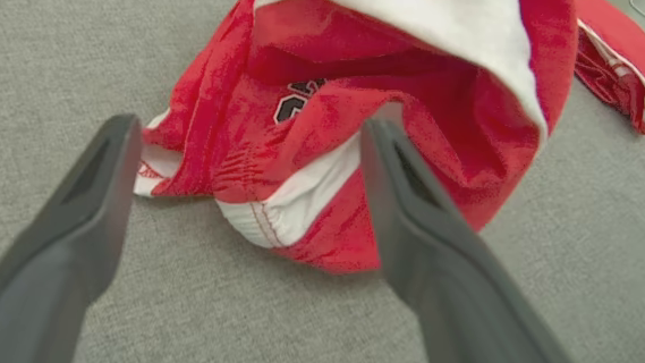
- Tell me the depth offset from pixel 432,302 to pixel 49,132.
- 0.123 m
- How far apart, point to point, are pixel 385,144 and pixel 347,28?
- 0.101 m
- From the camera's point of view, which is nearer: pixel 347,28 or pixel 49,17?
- pixel 347,28
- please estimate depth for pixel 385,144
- 0.097 m
